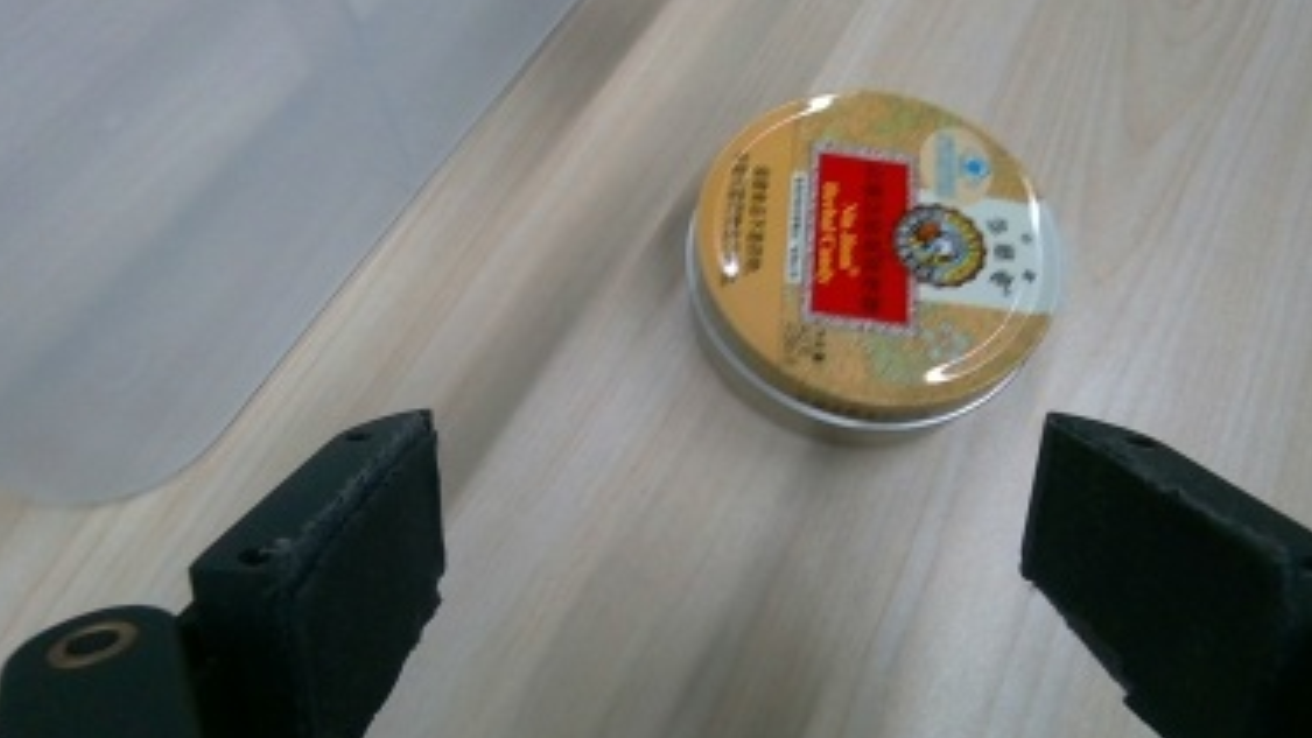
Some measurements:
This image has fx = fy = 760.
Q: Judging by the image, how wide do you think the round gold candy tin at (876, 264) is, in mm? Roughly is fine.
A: Approximately 69 mm
